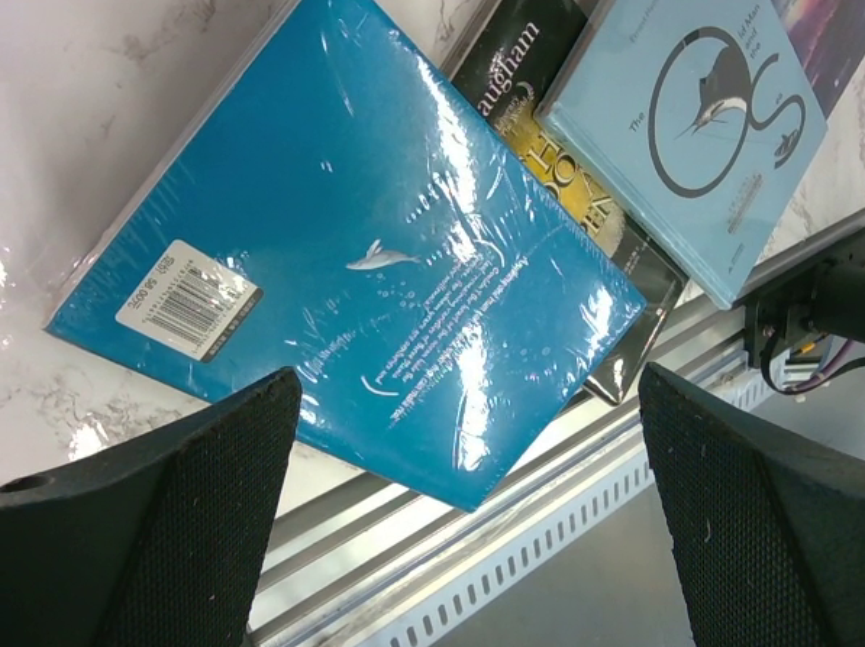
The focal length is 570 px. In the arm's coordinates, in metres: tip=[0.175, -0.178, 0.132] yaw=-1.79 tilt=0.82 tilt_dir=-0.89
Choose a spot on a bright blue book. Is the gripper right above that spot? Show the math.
Bright blue book: at (339, 227)
Going straight down, the gripper lands at: (341, 305)
Error right in the picture ~ 0.000 m
Error up in the picture ~ 0.030 m
Picture right, in the arm's axes = (cos(yaw), sin(yaw)) = (cos(-1.79), sin(-1.79)) = (-0.217, -0.976)
Picture up, in the arm's axes = (-sin(yaw), cos(yaw)) = (0.976, -0.217)
Move = error right * picture right + error up * picture up = 0.000 * (-0.217, -0.976) + 0.030 * (0.976, -0.217) = (0.029, -0.007) m
Goal = tip + move = (0.175, -0.178) + (0.029, -0.007) = (0.204, -0.185) m
Length of the move = sqrt(0.029**2 + (-0.007)**2) = 0.030 m
Lined up (within 0.02 m)? 0.030 >= 0.02, so no
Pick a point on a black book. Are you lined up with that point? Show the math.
Black book: at (510, 54)
Going straight down, the gripper lands at: (341, 305)
Error right in the picture ~ 0.093 m
Error up in the picture ~ 0.100 m
Picture right, in the arm's axes = (cos(yaw), sin(yaw)) = (cos(-1.79), sin(-1.79)) = (-0.217, -0.976)
Picture up, in the arm's axes = (-sin(yaw), cos(yaw)) = (0.976, -0.217)
Move = error right * picture right + error up * picture up = 0.093 * (-0.217, -0.976) + 0.100 * (0.976, -0.217) = (0.077, -0.112) m
Goal = tip + move = (0.175, -0.178) + (0.077, -0.112) = (0.252, -0.290) m
Length of the move = sqrt(0.077**2 + (-0.112)**2) = 0.136 m
Lined up (within 0.02 m)? 0.136 >= 0.02, so no
